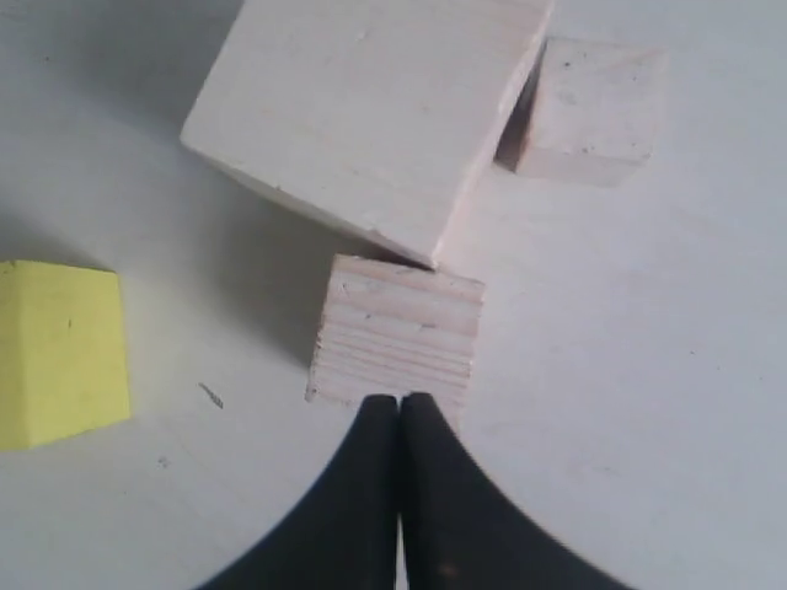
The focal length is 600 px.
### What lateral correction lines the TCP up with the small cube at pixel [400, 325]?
Right: 2 mm

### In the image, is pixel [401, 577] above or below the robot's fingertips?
Below

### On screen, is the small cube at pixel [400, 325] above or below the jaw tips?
Above

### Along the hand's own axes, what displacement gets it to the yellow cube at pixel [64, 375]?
Left: 114 mm, down: 34 mm, forward: 86 mm

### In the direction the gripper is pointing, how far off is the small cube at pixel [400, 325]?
74 mm

